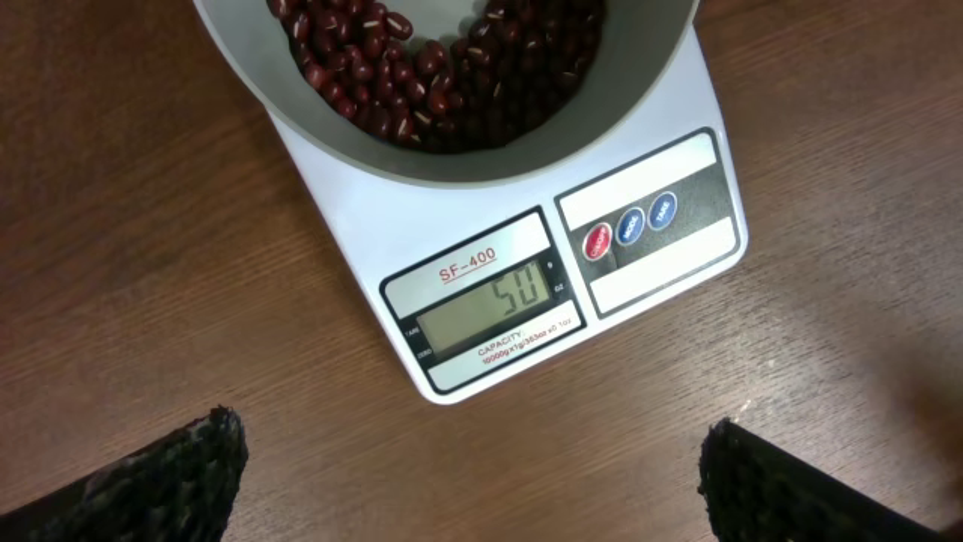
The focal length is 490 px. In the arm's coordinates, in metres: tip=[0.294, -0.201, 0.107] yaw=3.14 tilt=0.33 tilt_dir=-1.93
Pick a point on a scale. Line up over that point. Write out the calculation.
Scale: pixel (503, 270)
Going straight down, the gripper lands at: (450, 321)
Offset right in the picture ≈ 0.020 m
Offset up in the picture ≈ 0.020 m
Picture right, in the arm's axes = (cos(yaw), sin(yaw)) = (cos(3.14), sin(3.14)) = (-1.000, 0.002)
Picture up, in the arm's axes = (-sin(yaw), cos(yaw)) = (-0.002, -1.000)
Move = offset right · picture right + offset up · picture up = 0.020 · (-1.000, 0.002) + 0.020 · (-0.002, -1.000) = (-0.020, -0.020) m
New position = tip + move = (0.294, -0.201) + (-0.020, -0.020) = (0.274, -0.221) m
Length of the move = √((-0.020)² + (-0.020)²) = 0.028 m
Already lined up (within 0.02 m)? 0.028 ≥ 0.02, so no
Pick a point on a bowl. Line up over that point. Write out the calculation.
Bowl: pixel (647, 23)
Going straight down, the gripper lands at: (450, 321)
Offset right in the picture ≈ 0.053 m
Offset up in the picture ≈ 0.097 m
Picture right, in the arm's axes = (cos(yaw), sin(yaw)) = (cos(3.14), sin(3.14)) = (-1.000, 0.002)
Picture up, in the arm's axes = (-sin(yaw), cos(yaw)) = (-0.002, -1.000)
Move = offset right · picture right + offset up · picture up = 0.053 · (-1.000, 0.002) + 0.097 · (-0.002, -1.000) = (-0.053, -0.097) m
New position = tip + move = (0.294, -0.201) + (-0.053, -0.097) = (0.241, -0.298) m
Length of the move = √((-0.053)² + (-0.097)²) = 0.111 m
Already lined up (within 0.02 m)? 0.111 ≥ 0.02, so no
